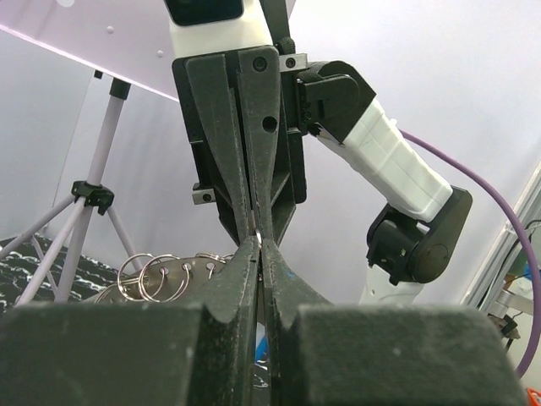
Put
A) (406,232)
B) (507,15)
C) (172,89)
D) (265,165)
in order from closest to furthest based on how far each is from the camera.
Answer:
(265,165), (406,232), (172,89), (507,15)

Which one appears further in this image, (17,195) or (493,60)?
(17,195)

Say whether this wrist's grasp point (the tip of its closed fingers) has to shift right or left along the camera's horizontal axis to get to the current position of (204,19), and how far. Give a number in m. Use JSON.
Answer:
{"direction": "left", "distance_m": 0.030}

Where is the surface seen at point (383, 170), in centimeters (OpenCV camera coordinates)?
(12.8, -3.8, 35.4)

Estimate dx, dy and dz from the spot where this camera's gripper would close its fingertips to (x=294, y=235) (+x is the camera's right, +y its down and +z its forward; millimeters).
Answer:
(73, 52, 635)

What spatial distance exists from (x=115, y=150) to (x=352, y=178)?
0.565 metres

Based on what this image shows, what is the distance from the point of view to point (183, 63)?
0.184 meters

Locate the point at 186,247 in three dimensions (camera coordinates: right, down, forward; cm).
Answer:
(-19.2, 10.3, 81.8)

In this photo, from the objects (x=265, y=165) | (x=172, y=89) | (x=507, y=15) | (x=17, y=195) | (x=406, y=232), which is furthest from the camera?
(x=17, y=195)

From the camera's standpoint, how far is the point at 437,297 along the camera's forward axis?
0.785m

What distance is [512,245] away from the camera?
704 millimetres

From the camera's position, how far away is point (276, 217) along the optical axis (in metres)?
0.204

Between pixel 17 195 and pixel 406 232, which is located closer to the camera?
pixel 406 232

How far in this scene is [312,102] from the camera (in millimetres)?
273

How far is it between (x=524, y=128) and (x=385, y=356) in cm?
86.7

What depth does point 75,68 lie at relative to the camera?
0.760m

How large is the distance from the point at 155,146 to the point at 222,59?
0.656 m

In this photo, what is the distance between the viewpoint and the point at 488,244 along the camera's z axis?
0.748m

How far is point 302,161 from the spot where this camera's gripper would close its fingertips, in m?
0.086

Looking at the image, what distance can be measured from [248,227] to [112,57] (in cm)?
37.6

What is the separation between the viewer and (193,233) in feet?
2.655

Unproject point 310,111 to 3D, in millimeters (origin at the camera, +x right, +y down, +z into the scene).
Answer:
(39, -79, 275)

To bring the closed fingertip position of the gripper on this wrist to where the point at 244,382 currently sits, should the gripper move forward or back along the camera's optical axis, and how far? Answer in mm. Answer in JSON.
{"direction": "back", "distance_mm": 81}

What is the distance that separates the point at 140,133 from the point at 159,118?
5.8 centimetres

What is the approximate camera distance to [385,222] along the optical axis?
0.447 meters

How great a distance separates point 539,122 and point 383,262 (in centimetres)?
54.2
